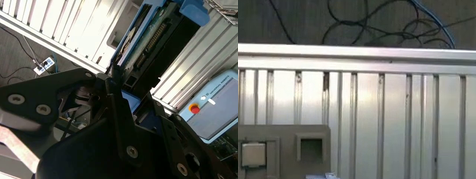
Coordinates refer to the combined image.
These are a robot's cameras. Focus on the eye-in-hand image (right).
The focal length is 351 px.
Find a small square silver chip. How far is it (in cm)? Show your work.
Position in the image: (254, 154)
Endpoints: (253, 142), (253, 168)
Size in the image = 168 - 142 = 26 px
Physical size ~ 3.5 cm
Distance = focal length * physical size / size in the image = 351 * 3.5 / 26 = 47.2 cm
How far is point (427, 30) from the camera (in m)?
1.362
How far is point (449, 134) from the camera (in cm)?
50.7
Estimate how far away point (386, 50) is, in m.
0.505
